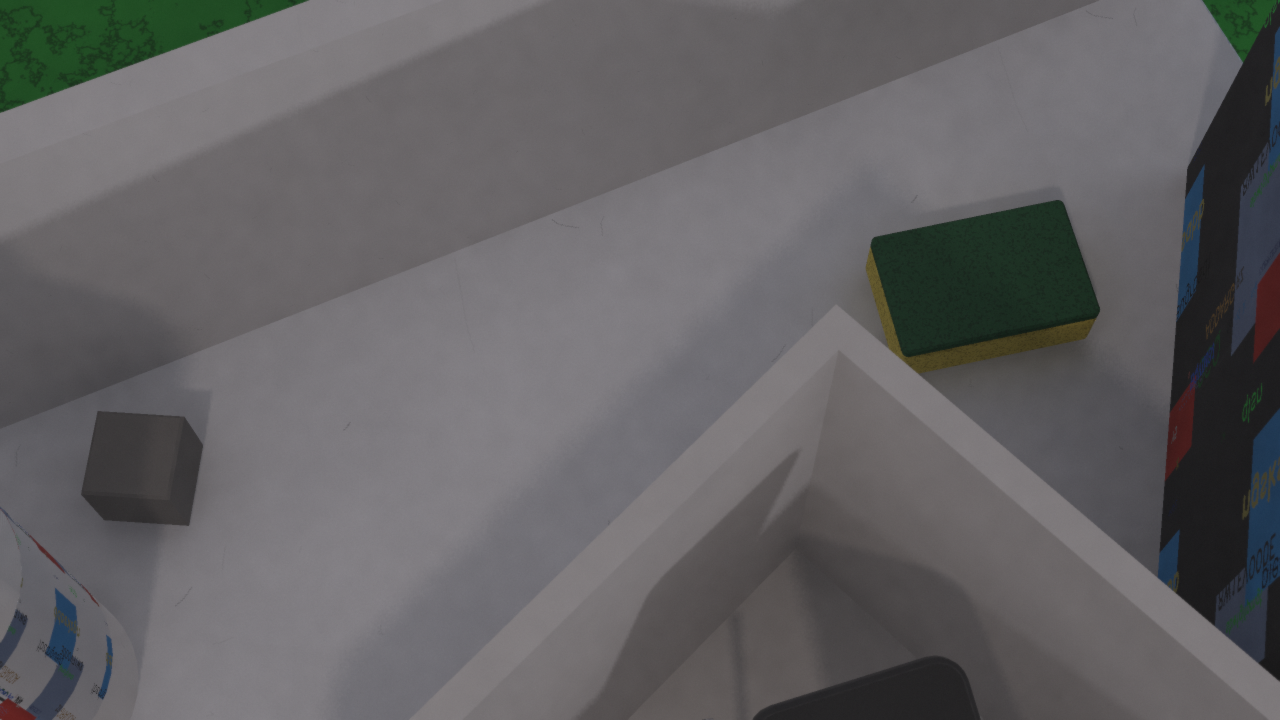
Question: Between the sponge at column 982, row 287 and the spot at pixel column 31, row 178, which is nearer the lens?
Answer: the spot at pixel column 31, row 178

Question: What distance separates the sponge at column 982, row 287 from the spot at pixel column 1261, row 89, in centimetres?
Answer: 14.4 cm

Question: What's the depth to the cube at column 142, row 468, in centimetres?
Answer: 78.4 cm

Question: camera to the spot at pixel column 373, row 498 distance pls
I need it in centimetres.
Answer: 81.7 cm

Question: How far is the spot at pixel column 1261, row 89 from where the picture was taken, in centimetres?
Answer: 74.8 cm

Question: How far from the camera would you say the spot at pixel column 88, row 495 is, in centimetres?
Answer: 78.2 cm

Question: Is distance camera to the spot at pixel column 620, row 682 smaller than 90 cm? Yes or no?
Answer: yes

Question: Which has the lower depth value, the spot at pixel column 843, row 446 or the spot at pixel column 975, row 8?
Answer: the spot at pixel column 843, row 446

